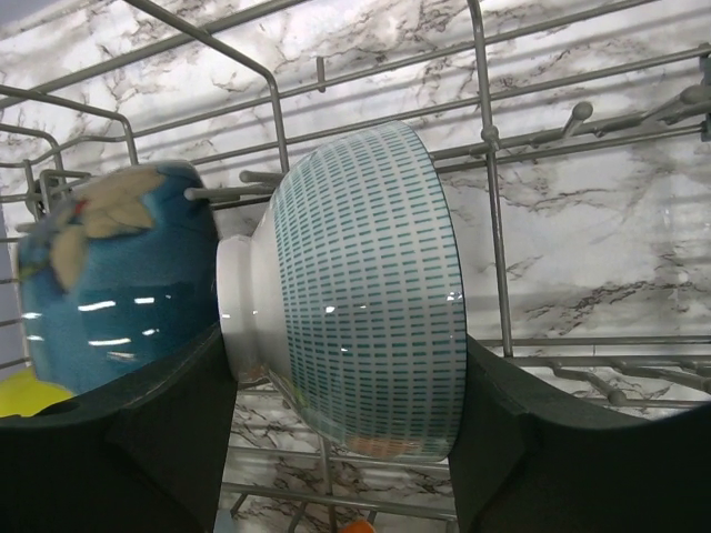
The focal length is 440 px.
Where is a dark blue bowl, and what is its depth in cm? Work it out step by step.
Position in the image: (117, 267)
Edge pixels: (23, 316), (216, 230)
Size in pixels = √((216 − 23)² + (316 − 230)²) = 211 px
Real size ≈ 7.6 cm
Distance from the camera = focal length × real size / size in pixels = 440 × 7.6 / 211 = 15.8 cm
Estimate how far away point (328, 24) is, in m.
0.266
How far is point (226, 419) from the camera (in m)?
0.123
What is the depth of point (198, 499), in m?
0.103
